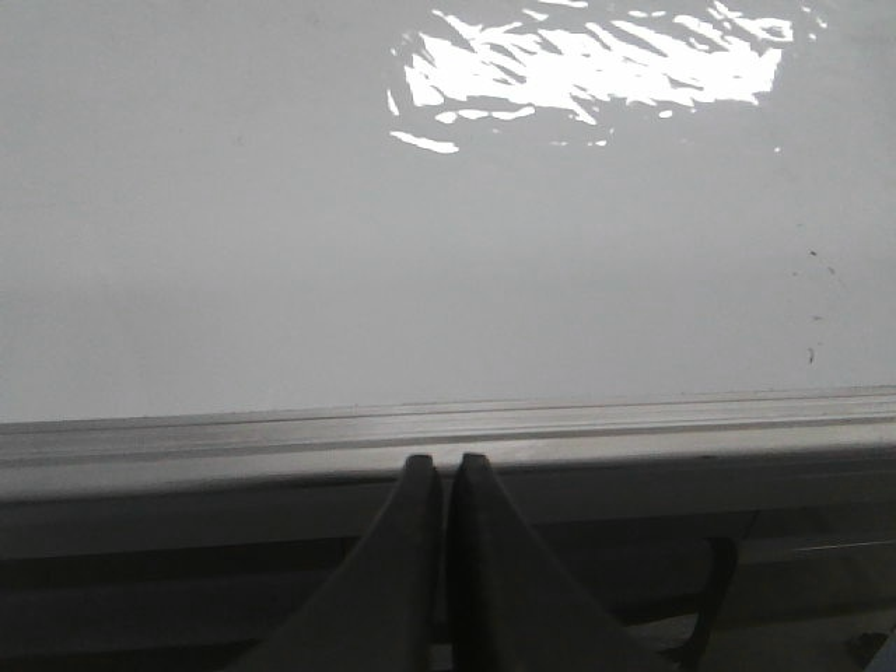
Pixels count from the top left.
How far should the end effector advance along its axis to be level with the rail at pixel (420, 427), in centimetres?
The along-axis distance from the fingertips to the rail at pixel (420, 427) works out to 6.2 cm.
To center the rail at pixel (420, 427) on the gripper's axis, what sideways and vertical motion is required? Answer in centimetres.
To line the gripper up with the rail at pixel (420, 427) in its own frame, it should move 0.6 cm to the left and 2.2 cm down.
